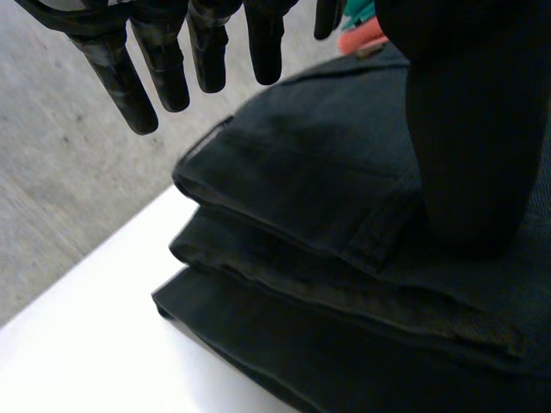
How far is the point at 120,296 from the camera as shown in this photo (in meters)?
0.29

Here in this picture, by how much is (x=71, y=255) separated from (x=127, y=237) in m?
0.11

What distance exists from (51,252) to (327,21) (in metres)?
0.49

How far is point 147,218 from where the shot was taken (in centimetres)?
49.2

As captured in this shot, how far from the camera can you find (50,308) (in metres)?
0.39

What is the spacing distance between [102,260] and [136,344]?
0.27 meters

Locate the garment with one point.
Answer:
[301,233]

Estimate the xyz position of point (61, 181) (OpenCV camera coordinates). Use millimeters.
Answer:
(-318, -42, 496)

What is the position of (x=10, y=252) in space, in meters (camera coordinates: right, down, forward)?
(-0.360, 0.059, 0.454)

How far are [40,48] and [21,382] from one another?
454 mm

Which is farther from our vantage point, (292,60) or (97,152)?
(292,60)

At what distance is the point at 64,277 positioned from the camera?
0.48 meters

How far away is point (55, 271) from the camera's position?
487 millimetres

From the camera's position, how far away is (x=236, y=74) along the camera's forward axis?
70.6cm

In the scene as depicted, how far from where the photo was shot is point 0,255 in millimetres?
448

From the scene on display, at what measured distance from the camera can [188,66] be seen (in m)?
0.63

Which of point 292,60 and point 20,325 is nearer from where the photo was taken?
point 20,325
